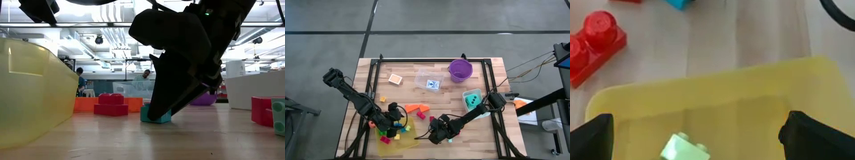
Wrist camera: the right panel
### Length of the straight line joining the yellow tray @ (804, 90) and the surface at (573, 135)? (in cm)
25.4 cm

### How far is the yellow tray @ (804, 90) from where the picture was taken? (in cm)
30.7 cm

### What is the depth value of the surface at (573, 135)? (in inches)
3.3 in

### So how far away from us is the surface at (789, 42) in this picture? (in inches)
12.9 in

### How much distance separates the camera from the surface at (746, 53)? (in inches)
12.3 in

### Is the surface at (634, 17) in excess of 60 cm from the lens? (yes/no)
no

